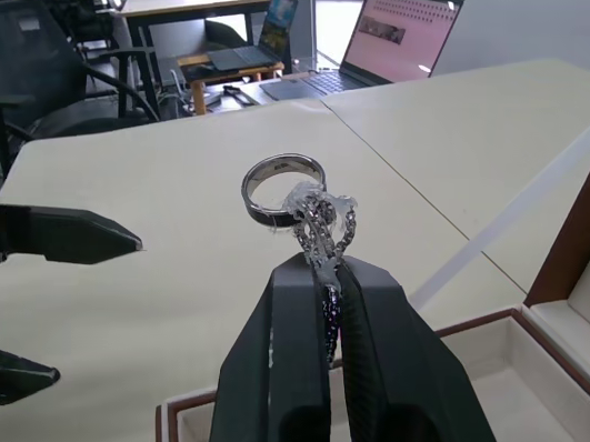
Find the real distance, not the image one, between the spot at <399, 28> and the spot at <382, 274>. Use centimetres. 108.7
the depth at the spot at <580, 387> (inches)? 6.7
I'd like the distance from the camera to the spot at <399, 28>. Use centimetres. 104.1
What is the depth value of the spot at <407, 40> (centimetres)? 102.1
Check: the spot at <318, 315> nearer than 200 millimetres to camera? Yes
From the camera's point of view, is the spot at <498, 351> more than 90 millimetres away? Yes
